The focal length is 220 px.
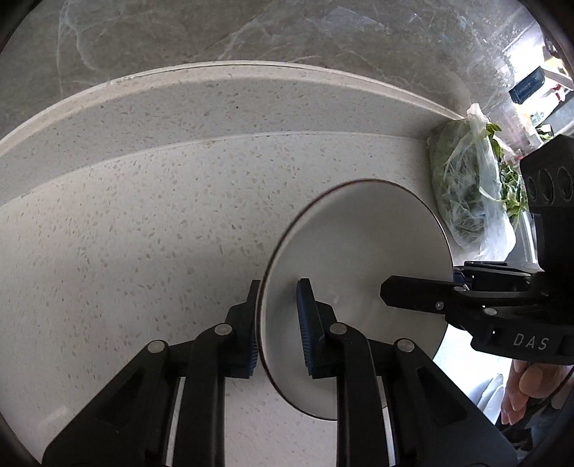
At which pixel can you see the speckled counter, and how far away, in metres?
[144,233], 0.119 metres

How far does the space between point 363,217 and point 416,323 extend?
0.082 metres

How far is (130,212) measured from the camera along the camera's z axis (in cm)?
11.9

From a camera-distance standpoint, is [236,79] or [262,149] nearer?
[236,79]

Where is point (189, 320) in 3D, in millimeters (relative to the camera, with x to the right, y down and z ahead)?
(-51, 47, 115)

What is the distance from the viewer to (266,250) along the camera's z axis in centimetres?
13.8

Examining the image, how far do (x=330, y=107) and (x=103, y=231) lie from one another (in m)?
0.182

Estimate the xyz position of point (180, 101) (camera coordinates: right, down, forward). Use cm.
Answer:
(-5.7, -7.8, 10.4)

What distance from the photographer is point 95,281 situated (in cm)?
10.2

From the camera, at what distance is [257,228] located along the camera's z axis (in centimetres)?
14.0

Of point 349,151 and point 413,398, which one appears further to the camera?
point 349,151

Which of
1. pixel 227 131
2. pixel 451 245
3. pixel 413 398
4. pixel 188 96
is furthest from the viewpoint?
pixel 451 245

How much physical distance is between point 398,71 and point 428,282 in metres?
0.170

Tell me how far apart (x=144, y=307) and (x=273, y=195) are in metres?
0.108

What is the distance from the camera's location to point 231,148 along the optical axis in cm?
14.8

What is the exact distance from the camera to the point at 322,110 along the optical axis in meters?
0.150

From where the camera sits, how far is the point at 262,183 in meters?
0.148

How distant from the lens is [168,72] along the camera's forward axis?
87 millimetres
